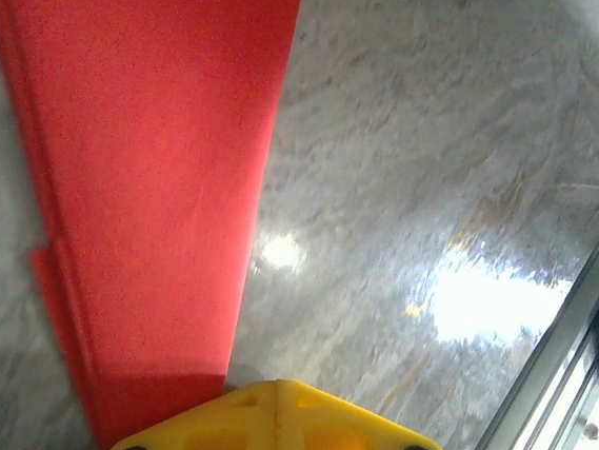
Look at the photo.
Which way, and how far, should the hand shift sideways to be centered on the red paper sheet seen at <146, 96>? left 2.1cm
